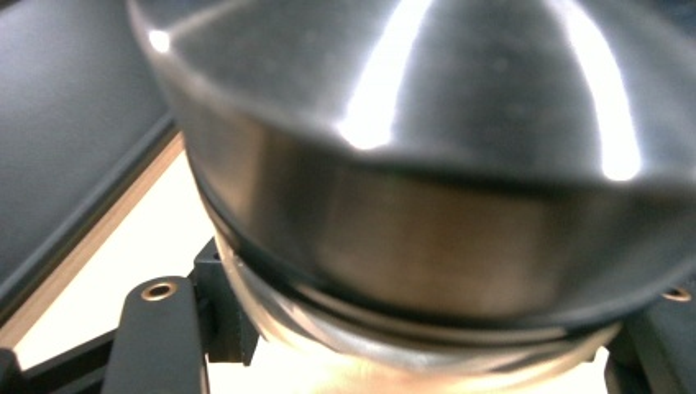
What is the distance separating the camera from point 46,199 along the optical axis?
21.2cm

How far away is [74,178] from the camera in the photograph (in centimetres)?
22.1

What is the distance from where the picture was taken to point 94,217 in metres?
0.206

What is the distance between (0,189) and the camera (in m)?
0.216

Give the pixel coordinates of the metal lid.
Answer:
[427, 138]

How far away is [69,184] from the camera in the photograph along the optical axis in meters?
0.219

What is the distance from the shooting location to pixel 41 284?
18.2cm

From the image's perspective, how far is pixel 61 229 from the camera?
201 millimetres

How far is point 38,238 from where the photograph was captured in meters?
0.197
